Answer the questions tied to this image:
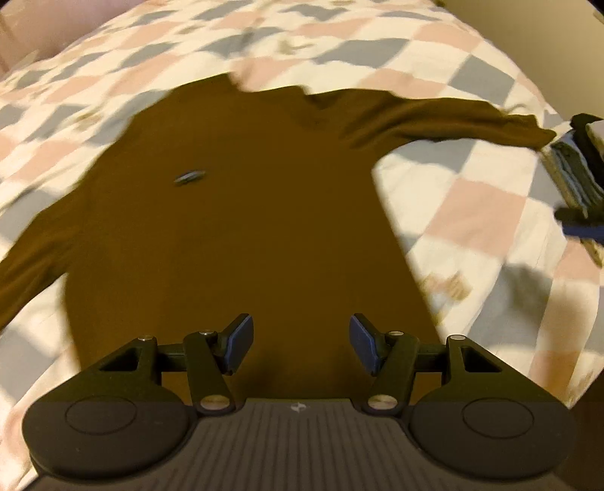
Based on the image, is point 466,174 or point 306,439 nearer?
point 306,439

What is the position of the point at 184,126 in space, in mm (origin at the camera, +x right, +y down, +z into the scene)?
(-165, -183, 351)

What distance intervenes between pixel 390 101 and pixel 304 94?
13.2 cm

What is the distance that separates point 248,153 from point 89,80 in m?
0.560

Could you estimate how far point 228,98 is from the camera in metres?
0.372

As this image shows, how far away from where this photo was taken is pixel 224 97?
0.372 m

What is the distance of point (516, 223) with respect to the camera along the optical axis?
321 mm

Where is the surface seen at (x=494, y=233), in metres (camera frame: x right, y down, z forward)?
(0.259, -0.029, 0.312)

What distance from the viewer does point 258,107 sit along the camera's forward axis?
367mm

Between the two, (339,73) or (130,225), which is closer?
(130,225)

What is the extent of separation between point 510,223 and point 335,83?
351 millimetres

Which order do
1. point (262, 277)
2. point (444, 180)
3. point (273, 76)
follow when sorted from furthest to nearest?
point (273, 76) → point (444, 180) → point (262, 277)

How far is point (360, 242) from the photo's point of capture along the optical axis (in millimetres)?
298

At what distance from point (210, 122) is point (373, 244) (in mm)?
275

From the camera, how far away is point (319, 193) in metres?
0.319

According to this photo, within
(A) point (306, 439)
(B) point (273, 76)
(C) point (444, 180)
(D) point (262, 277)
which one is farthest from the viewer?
(B) point (273, 76)

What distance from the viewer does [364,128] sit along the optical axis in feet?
1.183

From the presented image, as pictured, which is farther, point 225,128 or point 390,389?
point 225,128

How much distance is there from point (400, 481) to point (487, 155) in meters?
0.479

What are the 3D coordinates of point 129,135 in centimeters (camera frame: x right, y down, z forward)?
(-26.5, -18.5, 35.2)

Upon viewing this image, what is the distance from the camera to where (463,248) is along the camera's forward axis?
29.8 cm

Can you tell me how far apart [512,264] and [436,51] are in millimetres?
448

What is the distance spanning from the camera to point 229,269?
0.930 ft
